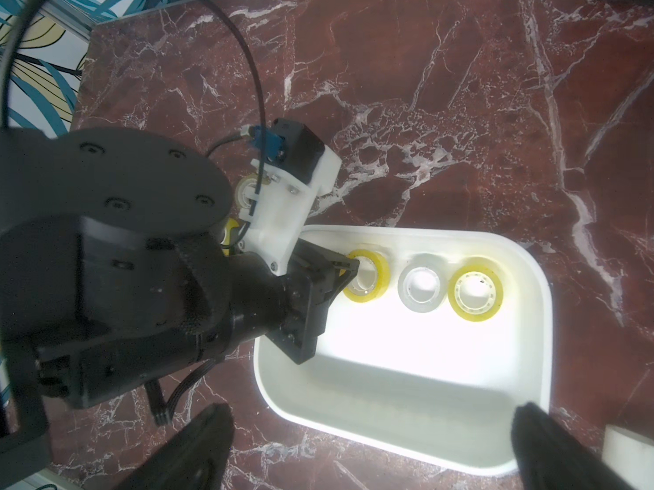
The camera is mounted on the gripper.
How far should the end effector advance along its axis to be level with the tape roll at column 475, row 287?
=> Around 6.9 inches
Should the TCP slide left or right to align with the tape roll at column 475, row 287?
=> Right
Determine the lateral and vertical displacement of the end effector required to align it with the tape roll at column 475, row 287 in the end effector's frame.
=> 3.9 inches right, 2.7 inches down
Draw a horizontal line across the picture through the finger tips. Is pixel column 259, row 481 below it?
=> Yes
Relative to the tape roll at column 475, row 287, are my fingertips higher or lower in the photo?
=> Lower
